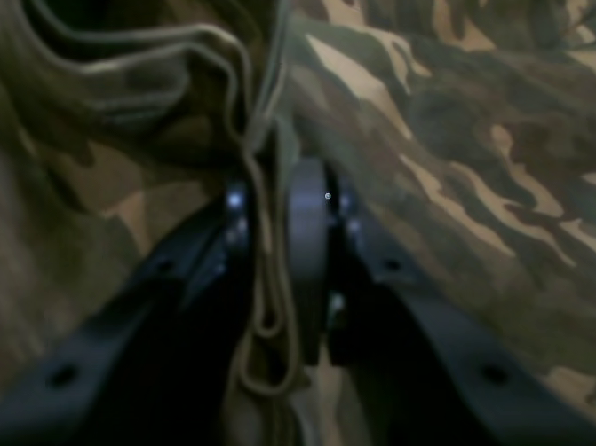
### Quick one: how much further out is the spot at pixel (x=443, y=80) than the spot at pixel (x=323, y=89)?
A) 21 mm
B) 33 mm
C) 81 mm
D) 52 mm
B

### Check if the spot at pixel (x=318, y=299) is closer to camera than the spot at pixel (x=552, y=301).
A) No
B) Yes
B

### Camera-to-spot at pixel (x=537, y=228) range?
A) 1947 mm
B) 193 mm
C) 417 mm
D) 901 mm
B

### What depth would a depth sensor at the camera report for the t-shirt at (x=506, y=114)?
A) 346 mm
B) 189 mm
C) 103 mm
B

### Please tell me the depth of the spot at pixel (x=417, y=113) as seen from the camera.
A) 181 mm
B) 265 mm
A

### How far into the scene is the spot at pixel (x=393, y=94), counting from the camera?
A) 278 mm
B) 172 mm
B

